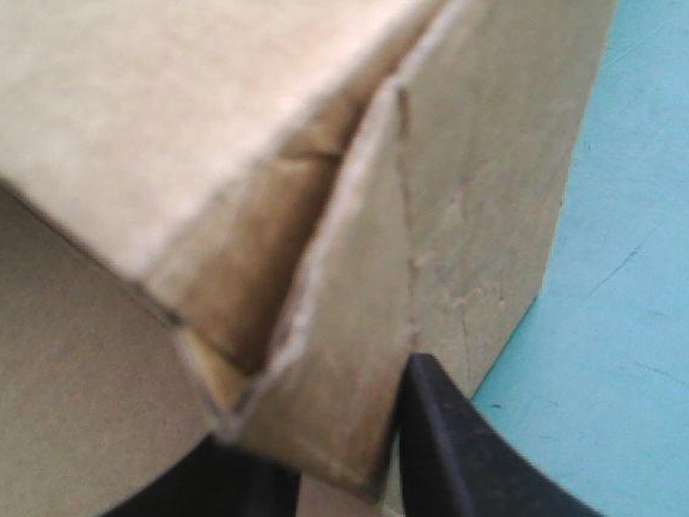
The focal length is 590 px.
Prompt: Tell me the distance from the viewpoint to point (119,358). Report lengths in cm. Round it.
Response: 26 cm.

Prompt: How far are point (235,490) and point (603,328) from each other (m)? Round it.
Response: Around 0.19 m, point to point.

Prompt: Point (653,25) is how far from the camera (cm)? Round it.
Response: The camera is 28 cm from point (653,25).

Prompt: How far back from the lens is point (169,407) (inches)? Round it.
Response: Around 10 in.

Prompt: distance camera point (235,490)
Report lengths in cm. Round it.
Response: It's 7 cm away.

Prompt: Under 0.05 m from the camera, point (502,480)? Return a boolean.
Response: False

